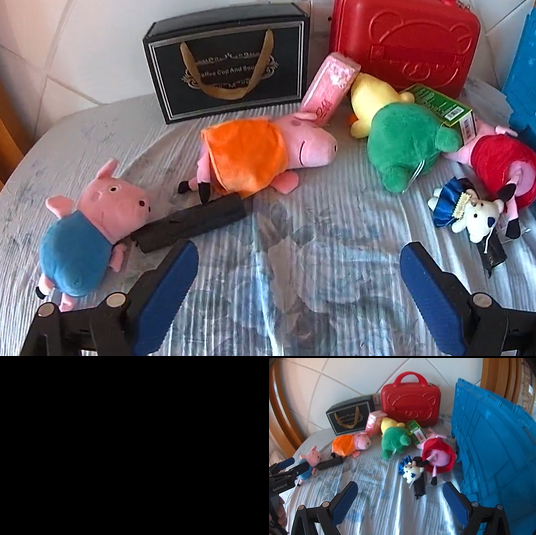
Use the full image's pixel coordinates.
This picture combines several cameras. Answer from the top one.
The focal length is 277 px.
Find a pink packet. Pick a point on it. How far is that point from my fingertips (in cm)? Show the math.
Where the fingertips would meet: at (295, 239), depth ≈ 13.1 cm
Pink packet: at (329, 84), depth ≈ 38.9 cm
Forward = object depth - fingertip depth = 38.9 - 13.1 = 25.8 cm
Right of the fingertips ≈ 4.9 cm
Down from the fingertips ≈ -15.6 cm
Total distance = √(forward² + right² + down²) = √(25.8² + 4.9² + (-15.6)²) = 30.5 cm
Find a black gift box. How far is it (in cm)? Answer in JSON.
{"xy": [230, 66], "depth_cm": 42.7}
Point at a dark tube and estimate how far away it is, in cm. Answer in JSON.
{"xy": [195, 223], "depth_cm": 31.3}
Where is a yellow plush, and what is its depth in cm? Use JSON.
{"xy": [369, 102], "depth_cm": 39.9}
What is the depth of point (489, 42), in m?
0.618
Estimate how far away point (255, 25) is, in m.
0.385
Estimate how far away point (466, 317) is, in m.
0.062
